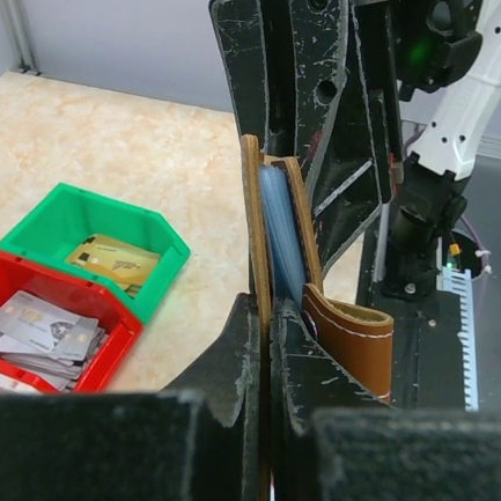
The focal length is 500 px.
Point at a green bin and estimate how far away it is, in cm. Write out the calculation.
Location: (74, 214)
Edges: (35, 208), (174, 279)
Apparent size = sqrt((174 - 35)**2 + (279 - 208)**2) = 156 px
Actual size ~ 18.5 cm
Distance from the camera = focal length * actual size / apparent size = 500 * 18.5 / 156 = 59.3 cm
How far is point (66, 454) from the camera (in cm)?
3.9
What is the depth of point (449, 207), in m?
0.59
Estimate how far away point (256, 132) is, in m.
0.19
